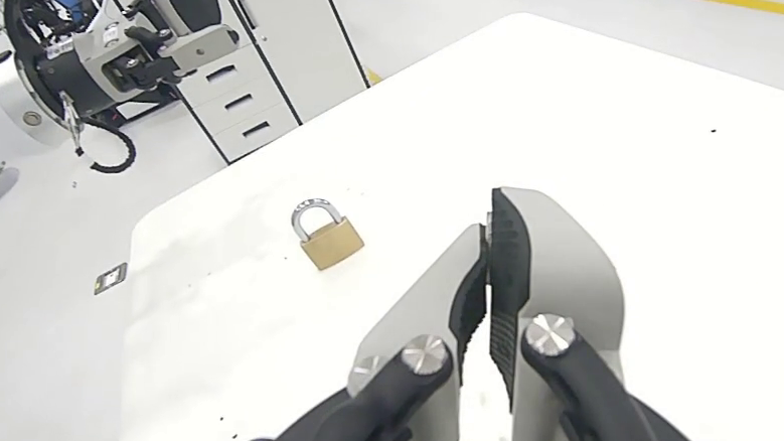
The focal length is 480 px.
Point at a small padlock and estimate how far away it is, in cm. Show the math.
Position in the image: (330, 244)
Edges: (302, 246), (342, 217)
Apparent size = √((342 - 302)² + (246 - 217)²) = 49 px
Physical size ≈ 4.3 cm
Distance from the camera = focal length × physical size / apparent size = 480 × 4.3 / 49 = 42.1 cm
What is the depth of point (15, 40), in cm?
33.6
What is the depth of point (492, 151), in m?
0.464
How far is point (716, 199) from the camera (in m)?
0.335
